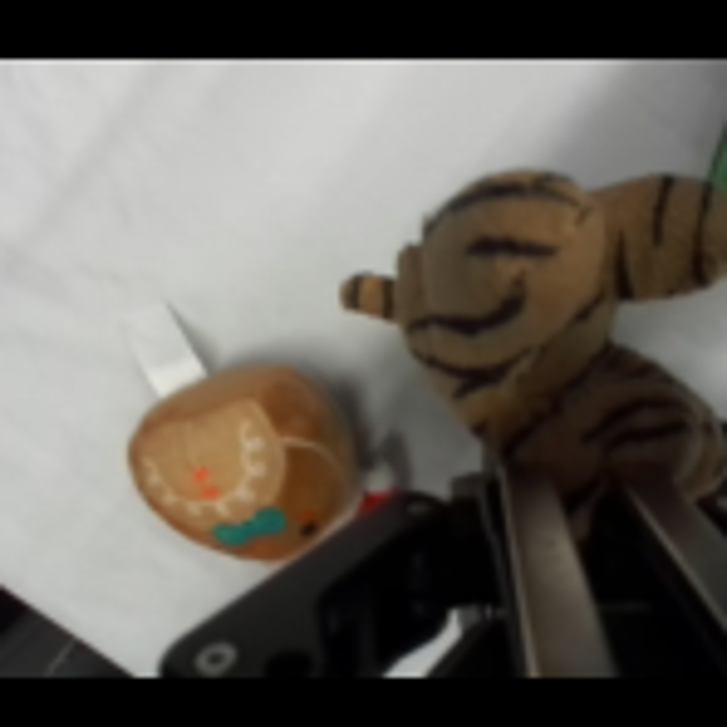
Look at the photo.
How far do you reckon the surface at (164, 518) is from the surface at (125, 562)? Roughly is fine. 103 mm.
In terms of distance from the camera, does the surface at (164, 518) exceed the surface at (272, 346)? Nope.
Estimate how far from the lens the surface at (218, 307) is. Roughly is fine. 342 mm.
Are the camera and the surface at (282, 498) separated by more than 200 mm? Yep.
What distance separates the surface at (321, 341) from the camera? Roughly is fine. 340 mm.
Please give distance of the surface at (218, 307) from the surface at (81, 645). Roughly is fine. 223 mm.
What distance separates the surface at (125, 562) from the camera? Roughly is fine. 360 mm.
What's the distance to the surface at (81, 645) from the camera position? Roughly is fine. 370 mm.
